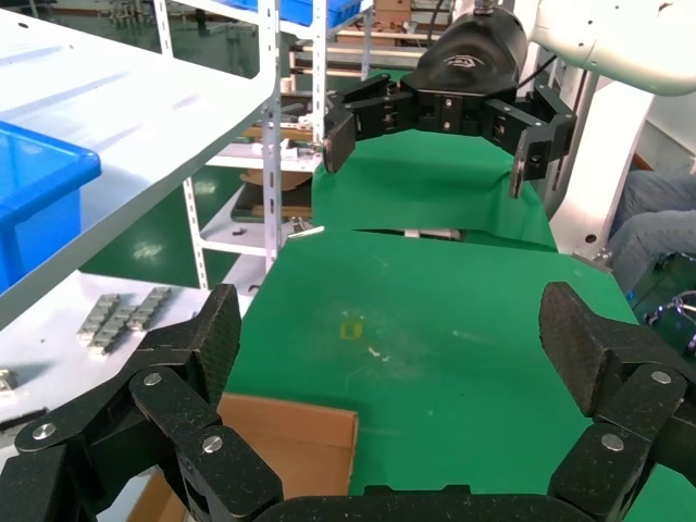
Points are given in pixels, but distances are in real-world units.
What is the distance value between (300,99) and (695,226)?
5.120 ft

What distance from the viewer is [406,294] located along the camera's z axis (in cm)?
77.9

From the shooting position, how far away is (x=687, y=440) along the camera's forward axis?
0.10 meters

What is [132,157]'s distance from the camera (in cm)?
46.8

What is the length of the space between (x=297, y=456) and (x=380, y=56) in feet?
7.96

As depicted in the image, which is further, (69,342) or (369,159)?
(369,159)

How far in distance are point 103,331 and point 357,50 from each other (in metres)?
2.32

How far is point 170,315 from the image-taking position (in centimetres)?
89.9

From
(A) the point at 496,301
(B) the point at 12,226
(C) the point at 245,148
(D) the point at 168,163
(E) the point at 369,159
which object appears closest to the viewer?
(B) the point at 12,226

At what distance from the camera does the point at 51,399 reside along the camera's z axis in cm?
71.8

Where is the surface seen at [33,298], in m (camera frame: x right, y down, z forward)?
(-0.211, 0.025, 0.319)

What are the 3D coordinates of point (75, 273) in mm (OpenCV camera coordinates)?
(-577, 27, 1006)

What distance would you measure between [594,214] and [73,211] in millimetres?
2006

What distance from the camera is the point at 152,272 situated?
217.4 centimetres

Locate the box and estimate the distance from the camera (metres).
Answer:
(274, 434), 0.540 metres

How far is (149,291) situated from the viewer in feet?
3.15

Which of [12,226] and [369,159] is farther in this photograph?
[369,159]

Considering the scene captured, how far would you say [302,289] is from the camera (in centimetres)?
78.3
